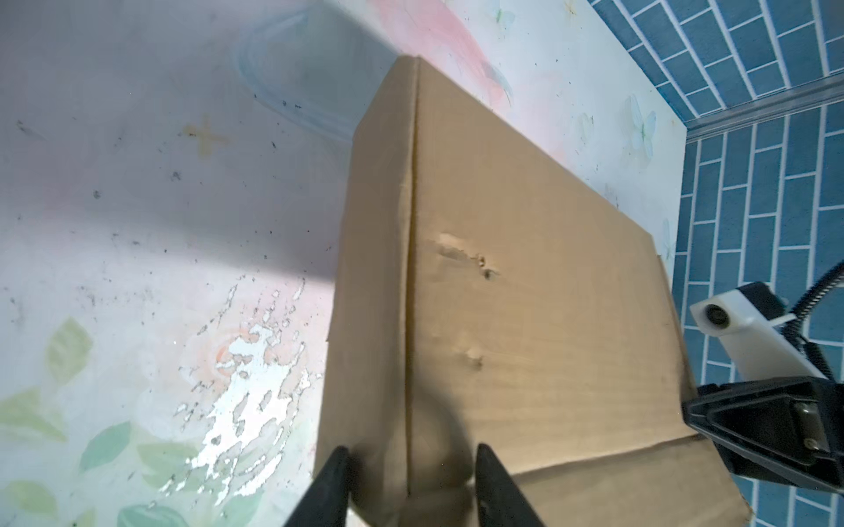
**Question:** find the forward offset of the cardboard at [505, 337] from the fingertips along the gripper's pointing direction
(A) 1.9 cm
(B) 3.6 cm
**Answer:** B

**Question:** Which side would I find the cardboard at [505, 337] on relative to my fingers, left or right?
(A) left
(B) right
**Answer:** B

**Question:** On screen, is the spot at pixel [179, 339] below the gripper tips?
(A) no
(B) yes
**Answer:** A

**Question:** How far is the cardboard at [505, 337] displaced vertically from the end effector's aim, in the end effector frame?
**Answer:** 1.8 cm up.

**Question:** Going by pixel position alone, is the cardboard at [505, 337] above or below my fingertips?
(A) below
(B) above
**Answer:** B

